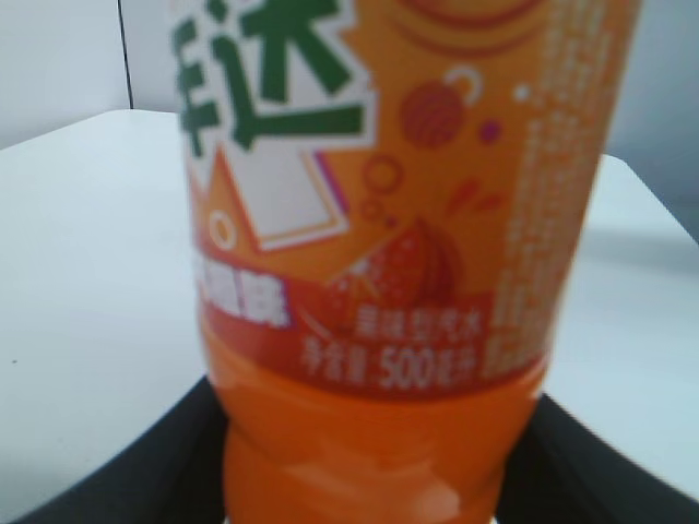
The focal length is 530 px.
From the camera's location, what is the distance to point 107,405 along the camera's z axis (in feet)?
0.647

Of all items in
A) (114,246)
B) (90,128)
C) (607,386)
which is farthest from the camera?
(90,128)

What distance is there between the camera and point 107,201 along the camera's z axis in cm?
35.7

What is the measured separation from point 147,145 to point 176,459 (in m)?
0.443

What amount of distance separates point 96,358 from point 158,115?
401mm

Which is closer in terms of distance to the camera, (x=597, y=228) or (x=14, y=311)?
(x=14, y=311)

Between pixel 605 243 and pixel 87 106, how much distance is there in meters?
0.515

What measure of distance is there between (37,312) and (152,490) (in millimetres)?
217

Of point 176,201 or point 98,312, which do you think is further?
point 176,201

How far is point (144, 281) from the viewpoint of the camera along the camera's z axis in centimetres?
27.5

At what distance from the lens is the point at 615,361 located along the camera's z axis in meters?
0.236

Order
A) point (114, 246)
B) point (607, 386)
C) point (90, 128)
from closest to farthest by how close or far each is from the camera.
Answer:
point (607, 386)
point (114, 246)
point (90, 128)

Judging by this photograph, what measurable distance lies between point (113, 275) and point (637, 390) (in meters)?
0.249

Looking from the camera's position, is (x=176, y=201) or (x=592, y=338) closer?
(x=592, y=338)

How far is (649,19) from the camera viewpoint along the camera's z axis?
0.476 metres

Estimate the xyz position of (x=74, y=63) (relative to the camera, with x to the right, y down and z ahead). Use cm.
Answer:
(-27.5, -18.1, 53.5)

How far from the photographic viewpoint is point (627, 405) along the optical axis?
21.1 centimetres

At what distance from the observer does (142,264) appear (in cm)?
28.9

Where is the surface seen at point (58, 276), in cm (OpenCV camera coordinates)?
(-14.8, 1.5, 27.1)

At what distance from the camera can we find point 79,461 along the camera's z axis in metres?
0.174

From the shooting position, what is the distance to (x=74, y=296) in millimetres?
257

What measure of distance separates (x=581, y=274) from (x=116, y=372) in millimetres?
244

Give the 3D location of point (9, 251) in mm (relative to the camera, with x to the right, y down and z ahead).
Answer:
(-183, 3, 288)
